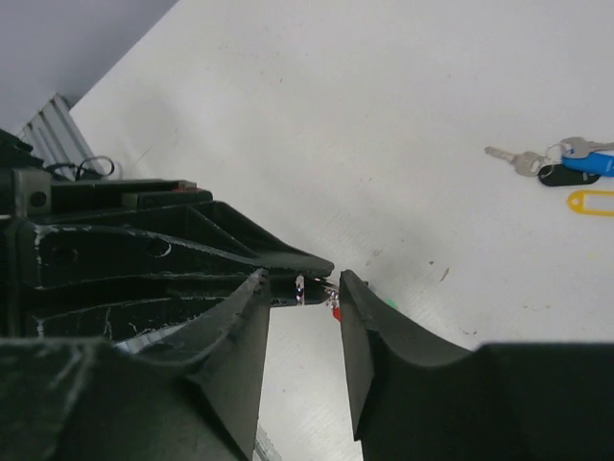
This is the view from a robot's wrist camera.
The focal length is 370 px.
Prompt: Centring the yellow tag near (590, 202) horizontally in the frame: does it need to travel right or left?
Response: left

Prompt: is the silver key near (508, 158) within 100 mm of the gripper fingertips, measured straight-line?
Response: No

